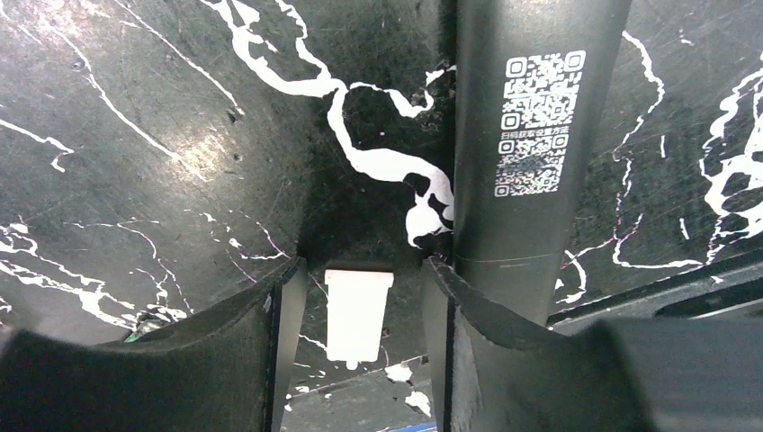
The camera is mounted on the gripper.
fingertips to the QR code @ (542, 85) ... 0.088 meters
